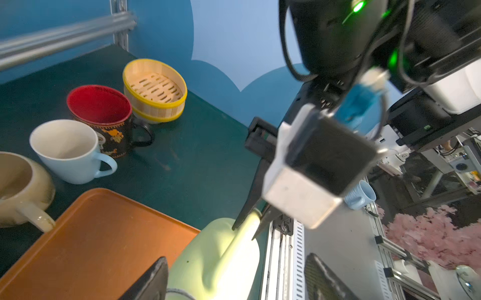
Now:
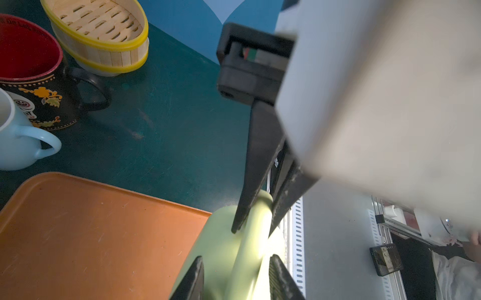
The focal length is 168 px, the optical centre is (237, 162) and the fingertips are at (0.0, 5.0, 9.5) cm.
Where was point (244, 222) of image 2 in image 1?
[241, 224]
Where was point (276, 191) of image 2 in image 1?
[264, 210]
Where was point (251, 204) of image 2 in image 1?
[248, 213]
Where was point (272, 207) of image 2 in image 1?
[260, 219]
